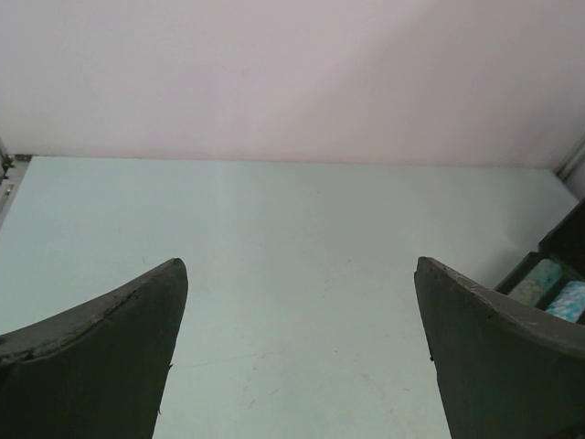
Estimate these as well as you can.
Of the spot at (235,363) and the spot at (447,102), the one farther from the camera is the spot at (447,102).
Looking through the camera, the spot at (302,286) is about 0.59 metres away.
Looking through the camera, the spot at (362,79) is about 0.68 metres away.
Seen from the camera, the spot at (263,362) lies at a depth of 0.51 metres.
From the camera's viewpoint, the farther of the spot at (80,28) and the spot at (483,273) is the spot at (483,273).
